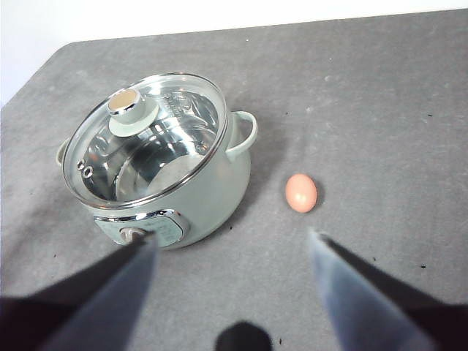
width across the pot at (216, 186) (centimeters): 26.5
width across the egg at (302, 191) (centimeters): 4.5
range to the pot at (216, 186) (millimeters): 415
